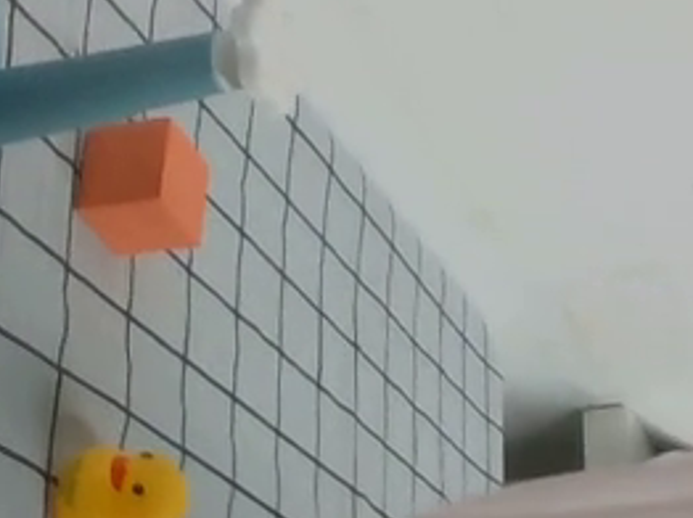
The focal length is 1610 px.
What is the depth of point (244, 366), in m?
0.711
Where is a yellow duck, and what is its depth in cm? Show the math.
Location: (120, 503)
Opposite edges: (54, 512), (183, 512)
Apparent size = 183 - 54 = 129 px
Physical size ≈ 4.4 cm
Depth = focal length × physical size / apparent size = 1610 × 4.4 / 129 = 54.9 cm
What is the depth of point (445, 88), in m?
0.800
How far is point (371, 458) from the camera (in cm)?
84.4
